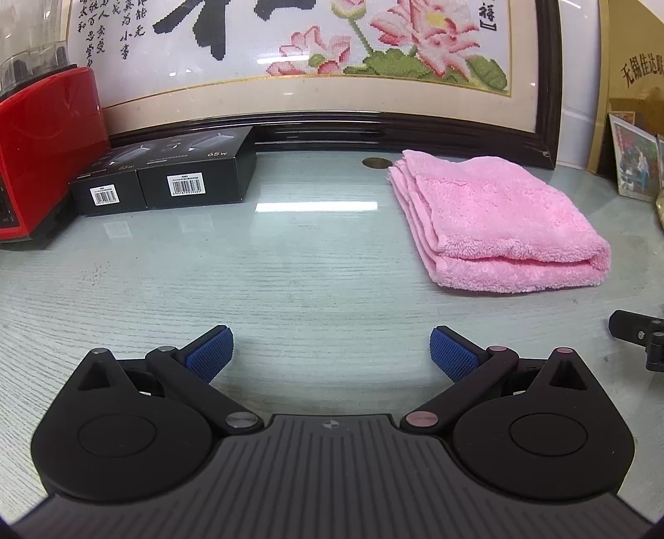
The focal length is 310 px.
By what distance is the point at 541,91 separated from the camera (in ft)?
1.062

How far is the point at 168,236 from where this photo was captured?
24.3 centimetres

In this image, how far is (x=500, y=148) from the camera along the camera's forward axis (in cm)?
36.9

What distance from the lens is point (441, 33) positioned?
0.309 m

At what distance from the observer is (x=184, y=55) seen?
0.321 m

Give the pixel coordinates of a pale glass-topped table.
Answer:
(291, 282)

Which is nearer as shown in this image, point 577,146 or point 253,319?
point 253,319

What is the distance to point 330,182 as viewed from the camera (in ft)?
1.038

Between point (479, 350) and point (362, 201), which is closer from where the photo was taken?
point (479, 350)

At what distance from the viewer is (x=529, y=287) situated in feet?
0.605

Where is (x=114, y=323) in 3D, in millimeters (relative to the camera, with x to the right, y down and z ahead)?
(-147, 44, 168)

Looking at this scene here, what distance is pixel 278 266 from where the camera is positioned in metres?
0.215

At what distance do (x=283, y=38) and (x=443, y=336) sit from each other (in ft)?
1.262

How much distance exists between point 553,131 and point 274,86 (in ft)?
1.329

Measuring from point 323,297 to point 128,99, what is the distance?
16.72 inches

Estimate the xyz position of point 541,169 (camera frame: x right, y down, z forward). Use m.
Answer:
(0.318, -0.135, 0.383)

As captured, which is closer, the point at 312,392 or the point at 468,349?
the point at 468,349

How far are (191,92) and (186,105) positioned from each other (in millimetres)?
19
